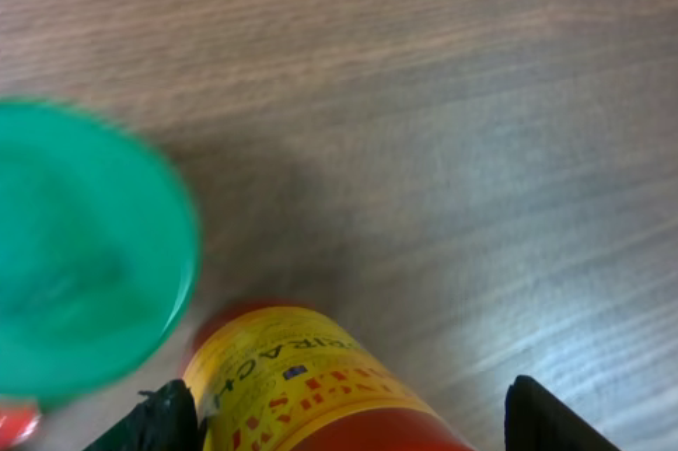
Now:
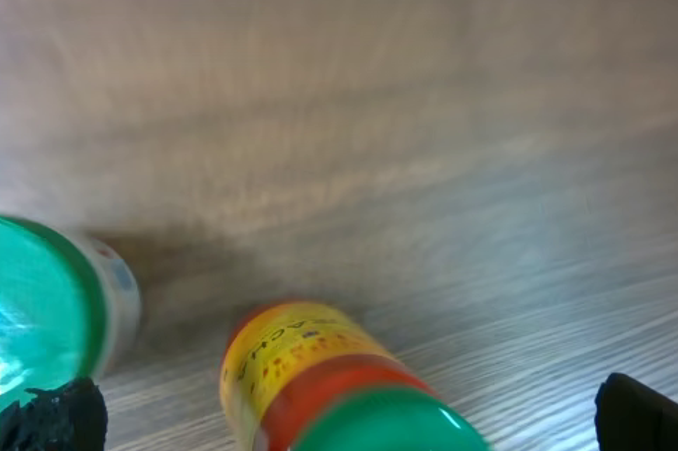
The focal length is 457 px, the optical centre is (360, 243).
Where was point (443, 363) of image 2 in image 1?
[432, 274]
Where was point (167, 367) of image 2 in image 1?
hidden
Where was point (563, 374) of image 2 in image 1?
[560, 283]
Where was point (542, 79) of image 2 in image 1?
out of view
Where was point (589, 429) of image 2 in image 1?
[583, 339]
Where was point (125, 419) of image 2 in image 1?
on the gripper
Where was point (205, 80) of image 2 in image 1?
out of view
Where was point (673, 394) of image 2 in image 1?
[669, 301]
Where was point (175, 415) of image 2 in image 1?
hidden
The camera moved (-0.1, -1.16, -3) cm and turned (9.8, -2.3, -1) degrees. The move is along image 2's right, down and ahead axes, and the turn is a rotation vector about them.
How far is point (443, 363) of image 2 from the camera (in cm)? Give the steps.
Match in image 1: (432, 274)
Lens distortion: small
With the camera's turn undone = (432, 274) rotated by (-9.8, 2.3, 1) degrees = (452, 356)
Shift in x = 452 - 443 = 9 px, too small to triangulate
Depth by eye ≈ 24.4 cm
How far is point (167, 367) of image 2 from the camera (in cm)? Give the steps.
Match in image 1: hidden, so can't triangulate
Depth by eye ≈ 20.7 cm
